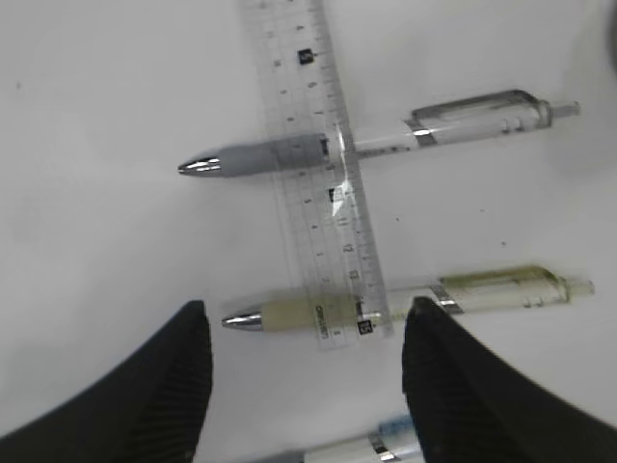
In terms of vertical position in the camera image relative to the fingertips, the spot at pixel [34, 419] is further down.
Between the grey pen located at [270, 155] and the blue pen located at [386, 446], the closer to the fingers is the grey pen.
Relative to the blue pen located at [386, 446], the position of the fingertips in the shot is higher.
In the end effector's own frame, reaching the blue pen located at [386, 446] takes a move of 34 mm to the right, 101 mm down and 43 mm forward.
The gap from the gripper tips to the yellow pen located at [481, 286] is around 99 mm.
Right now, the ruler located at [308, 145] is 75 mm from the gripper tips.
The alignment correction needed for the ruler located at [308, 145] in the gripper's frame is 3 mm to the right and 23 mm up.
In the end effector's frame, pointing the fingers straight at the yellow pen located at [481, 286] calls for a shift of 72 mm to the right and 33 mm down.
